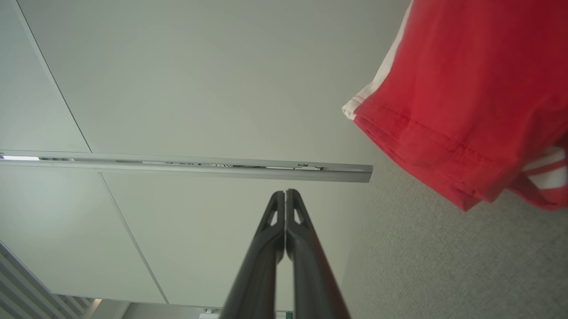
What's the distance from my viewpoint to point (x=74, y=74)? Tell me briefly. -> Around 64.7 centimetres.
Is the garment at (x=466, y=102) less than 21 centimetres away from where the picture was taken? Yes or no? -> Yes.
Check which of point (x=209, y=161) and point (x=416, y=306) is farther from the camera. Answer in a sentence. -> The more distant is point (x=209, y=161).
